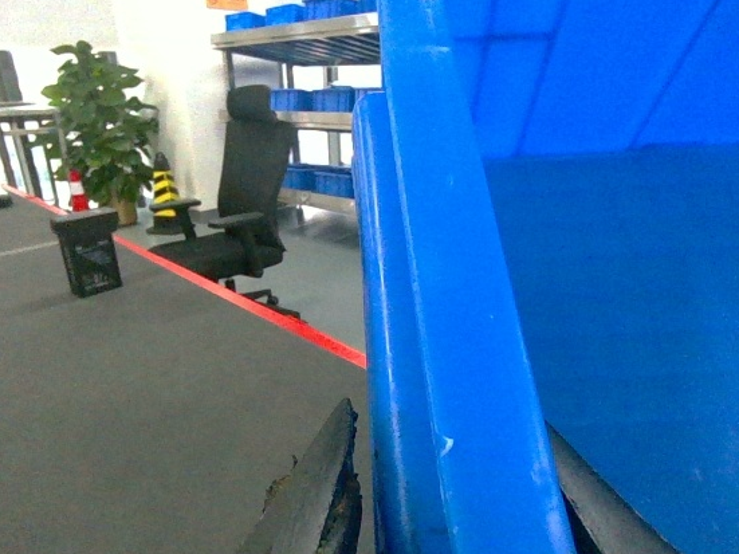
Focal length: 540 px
How far from the camera would you say the point seen at (87, 251) is? 0.932 m
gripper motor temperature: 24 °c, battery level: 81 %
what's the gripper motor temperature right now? the gripper motor is at 24 °c.
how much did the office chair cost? i can't tell its price from a photo.
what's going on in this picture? a big shiny blue object fills the right side up close, with a grey floor, a black office chair, a potted plant and metal shelves holding blue bins behind it.
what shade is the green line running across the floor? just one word red
